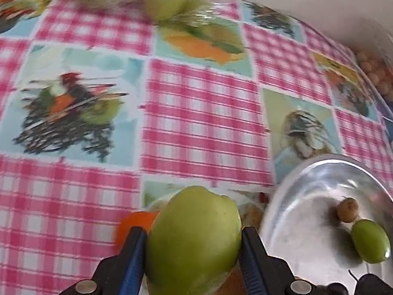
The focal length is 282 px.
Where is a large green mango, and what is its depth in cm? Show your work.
Location: (194, 244)
Edges: (146, 245), (238, 255)
Size in the image = √((238 - 146)² + (255 - 245)²) = 93 px
True size ≈ 3.7 cm
Distance from the camera = focal length · true size / size in the image = 282 · 3.7 / 93 = 11.2 cm
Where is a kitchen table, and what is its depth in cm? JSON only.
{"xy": [57, 213], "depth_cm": 18.2}
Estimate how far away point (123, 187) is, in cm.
20.7
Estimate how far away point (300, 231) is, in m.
0.243
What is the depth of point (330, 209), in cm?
26.6
